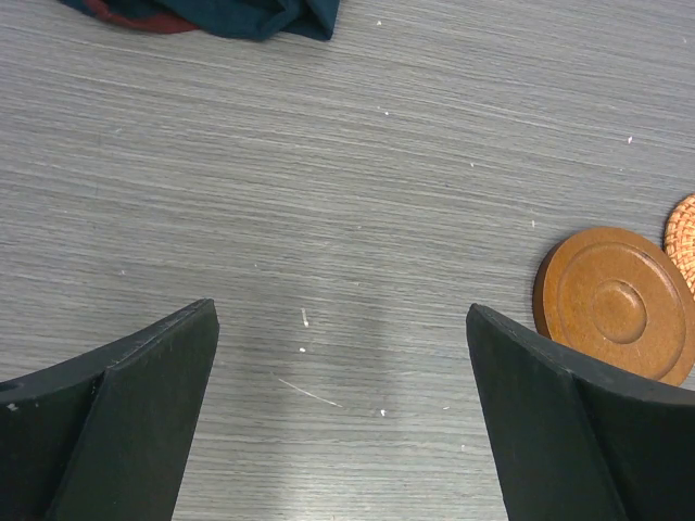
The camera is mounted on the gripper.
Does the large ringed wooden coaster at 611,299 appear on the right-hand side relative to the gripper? yes
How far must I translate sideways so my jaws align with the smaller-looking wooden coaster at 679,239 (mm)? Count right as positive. 229
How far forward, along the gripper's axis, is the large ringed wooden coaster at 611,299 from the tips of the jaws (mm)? 71
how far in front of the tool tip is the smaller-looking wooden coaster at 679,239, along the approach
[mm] 114
